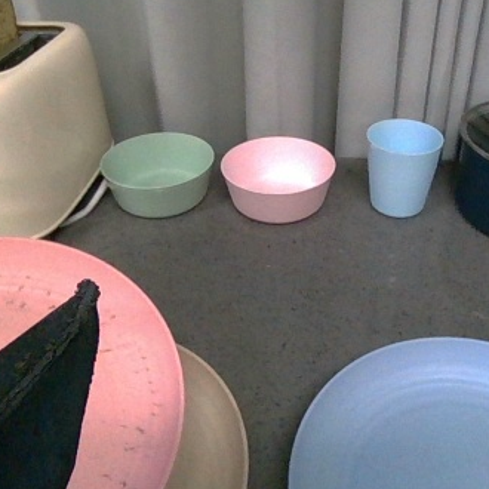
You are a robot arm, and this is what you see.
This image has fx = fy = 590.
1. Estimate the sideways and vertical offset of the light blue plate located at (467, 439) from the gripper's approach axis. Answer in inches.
right by 4.2in and down by 10.5in
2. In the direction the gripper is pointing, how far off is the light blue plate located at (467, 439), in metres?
approximately 0.169m
